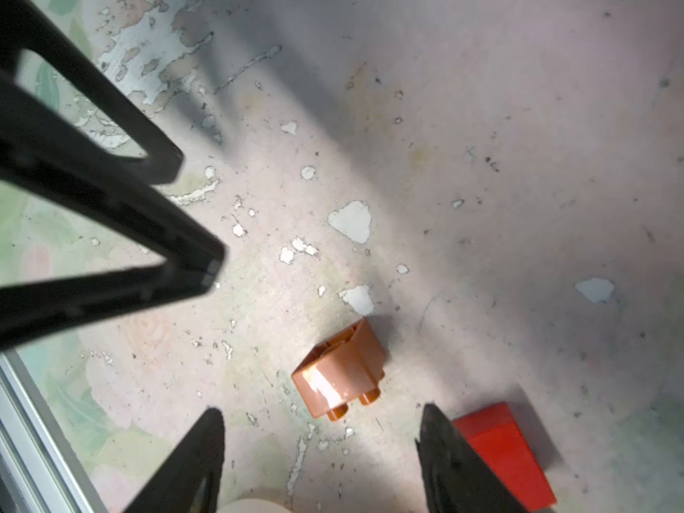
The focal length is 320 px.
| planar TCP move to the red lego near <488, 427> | Right: 7 cm and down: 4 cm. |
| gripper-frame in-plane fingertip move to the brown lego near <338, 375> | Right: 1 cm and down: 2 cm. |
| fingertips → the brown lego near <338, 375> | 4 cm. |
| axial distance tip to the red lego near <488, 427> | 2 cm. |
